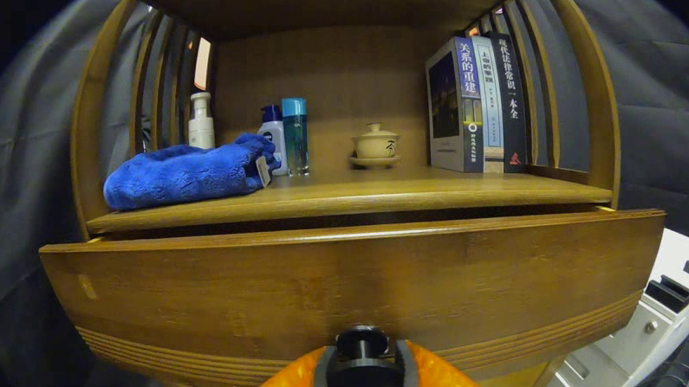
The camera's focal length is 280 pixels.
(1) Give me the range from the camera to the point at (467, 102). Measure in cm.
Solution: 35.6 cm
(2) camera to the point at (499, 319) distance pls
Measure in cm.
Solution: 12.9 cm
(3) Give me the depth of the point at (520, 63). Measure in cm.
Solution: 33.3 cm
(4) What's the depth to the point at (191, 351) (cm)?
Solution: 13.1 cm
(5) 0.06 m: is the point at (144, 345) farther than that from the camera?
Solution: Yes
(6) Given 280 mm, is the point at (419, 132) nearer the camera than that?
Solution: No
